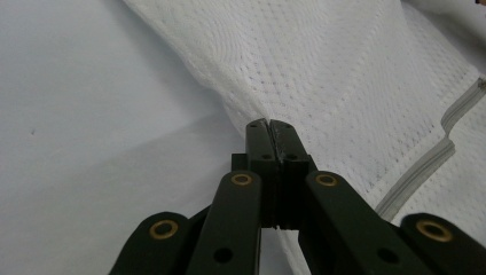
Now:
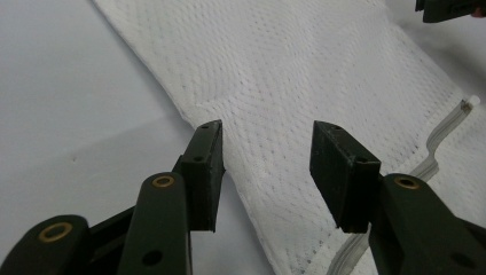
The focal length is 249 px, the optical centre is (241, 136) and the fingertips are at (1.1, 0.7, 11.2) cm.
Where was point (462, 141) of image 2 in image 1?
[480, 121]
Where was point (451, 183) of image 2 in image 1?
[468, 166]
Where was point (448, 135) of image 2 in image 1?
[464, 115]
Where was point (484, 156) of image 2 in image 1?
out of view
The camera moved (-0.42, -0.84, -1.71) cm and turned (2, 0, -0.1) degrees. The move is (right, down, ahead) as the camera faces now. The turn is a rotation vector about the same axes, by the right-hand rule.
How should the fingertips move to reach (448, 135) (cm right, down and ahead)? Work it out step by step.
Same point in image 1: (464, 115)
Lens distortion: small, but the shift is too small to rely on once the turn is undone
Estimated depth ≈ 22.9 cm
Right of the camera ≈ 19.3 cm
Down from the camera ≈ -0.2 cm
Offset = (right, down, depth) - fingertips = (19.3, -0.2, 22.9) - (1.1, 0.7, 11.2) = (18.2, -0.9, 11.7) cm
Between the fingers? no
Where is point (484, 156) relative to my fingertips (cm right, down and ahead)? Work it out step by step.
Same point in image 1: out of view, so can't triangulate
Estimated depth ≈ 23.3 cm
Right of the camera ≈ 22.9 cm
Down from the camera ≈ 1.8 cm
Offset = (right, down, depth) - fingertips = (22.9, 1.8, 23.3) - (1.1, 0.7, 11.2) = (21.8, 1.1, 12.1) cm
Between the fingers? no
